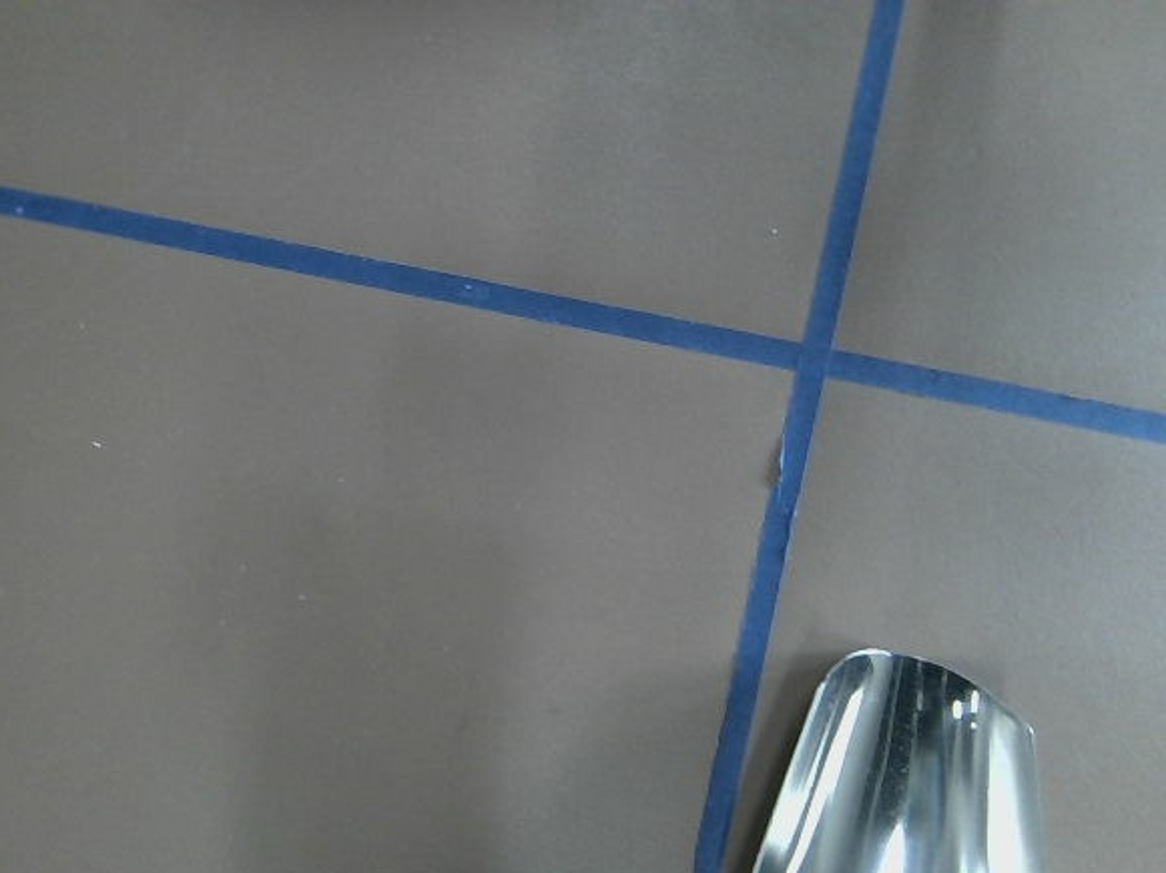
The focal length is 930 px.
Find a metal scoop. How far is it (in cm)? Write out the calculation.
Position in the image: (896, 823)
Endpoints: (773, 805), (1038, 805)
Size in the image = 1038 - 773 = 265 px
Physical size ≈ 8.7 cm
Depth = focal length · physical size / size in the image = 930 · 8.7 / 265 = 30.5 cm
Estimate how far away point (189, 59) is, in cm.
33.3
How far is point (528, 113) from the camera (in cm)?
32.8
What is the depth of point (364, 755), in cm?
32.6
